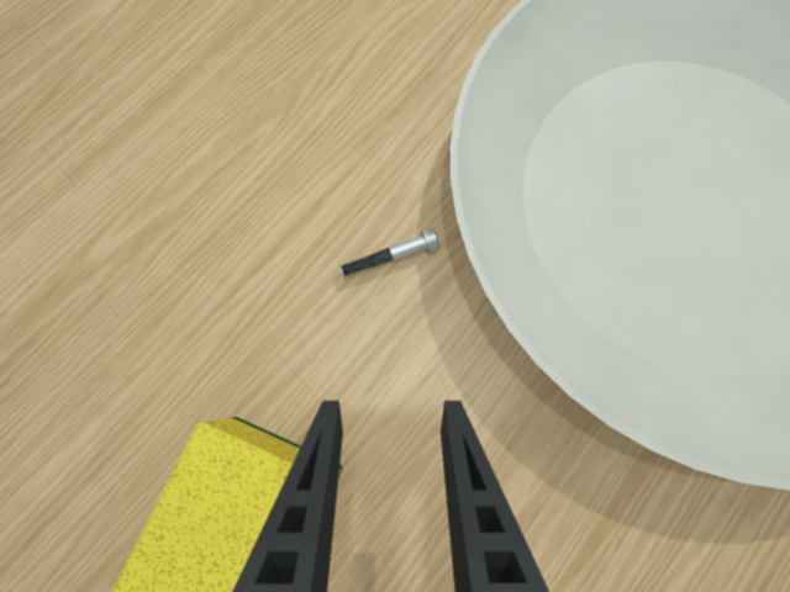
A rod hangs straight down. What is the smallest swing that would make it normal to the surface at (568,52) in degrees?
37°.

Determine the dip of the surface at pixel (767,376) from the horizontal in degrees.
34°.

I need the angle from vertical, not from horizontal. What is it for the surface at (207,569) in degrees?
90°.

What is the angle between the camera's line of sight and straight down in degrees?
13°.

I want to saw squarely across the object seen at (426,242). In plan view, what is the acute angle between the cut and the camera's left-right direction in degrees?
68°.

